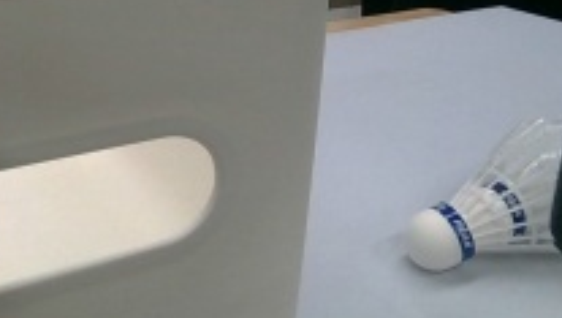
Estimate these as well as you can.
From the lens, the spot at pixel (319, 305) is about 24.4 cm away.
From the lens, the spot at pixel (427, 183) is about 33.5 cm away.
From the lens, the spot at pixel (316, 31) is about 14.3 cm away.
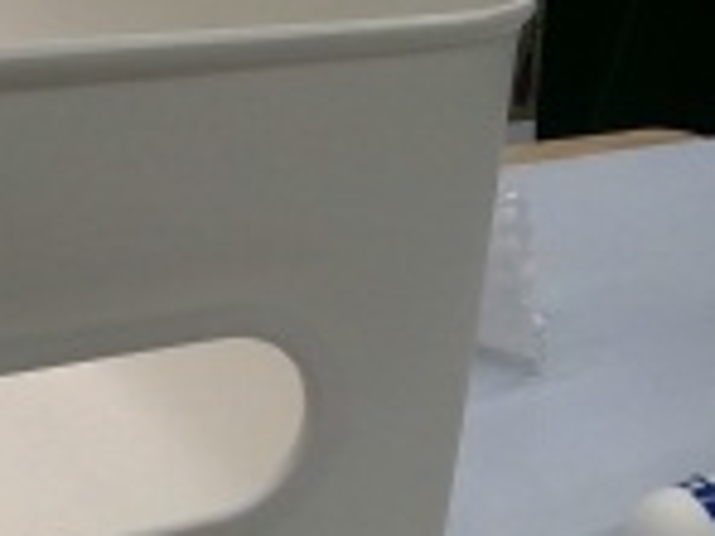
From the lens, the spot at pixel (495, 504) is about 29.5 cm away.
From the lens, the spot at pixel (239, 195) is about 12.1 cm away.
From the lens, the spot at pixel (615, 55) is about 161.0 cm away.
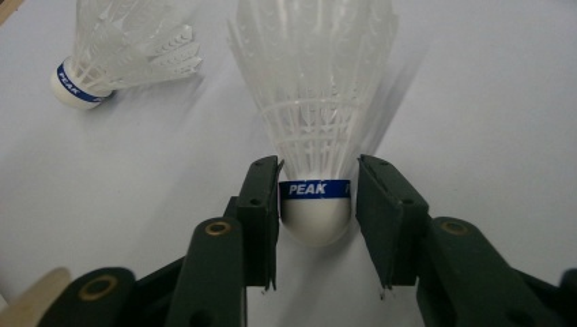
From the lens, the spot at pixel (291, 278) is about 11.1 cm away.
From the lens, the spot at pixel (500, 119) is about 11.2 cm away.
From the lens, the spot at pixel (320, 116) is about 8.1 cm away.
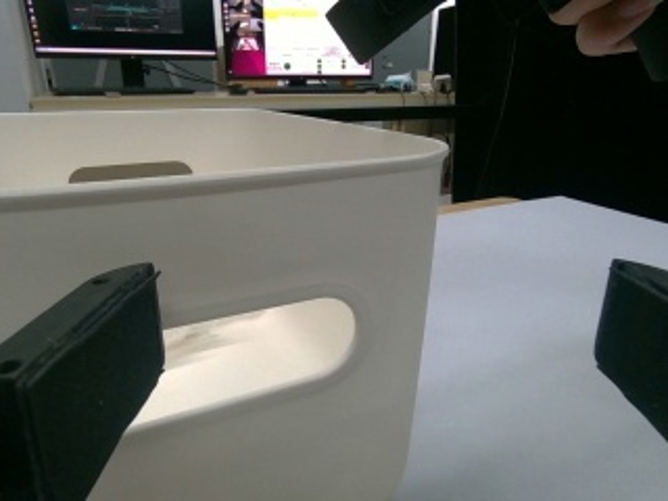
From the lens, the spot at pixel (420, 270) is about 14.9 cm away.
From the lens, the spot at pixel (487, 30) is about 144.9 cm away.
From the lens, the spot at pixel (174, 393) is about 24.5 cm away.
